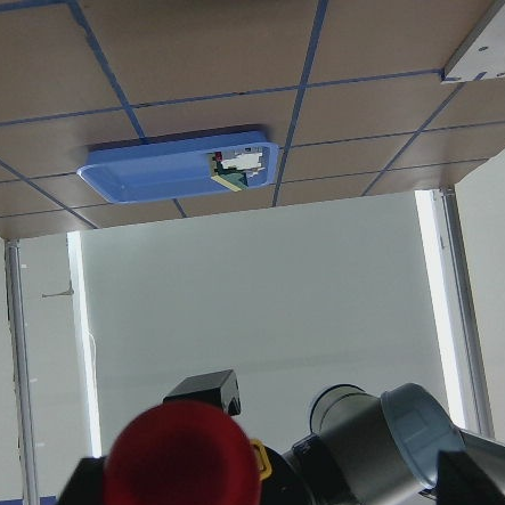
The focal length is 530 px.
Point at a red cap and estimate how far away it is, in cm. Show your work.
Pixel: (180, 473)
Endpoints: (105, 474), (259, 474)
Apparent size = 259 − 105 = 154 px
Actual size ≈ 3.8 cm
Depth = focal length × actual size / apparent size = 530 × 3.8 / 154 = 13.1 cm
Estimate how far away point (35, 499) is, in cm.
135.7
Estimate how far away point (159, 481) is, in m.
0.129
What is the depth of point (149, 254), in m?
2.624
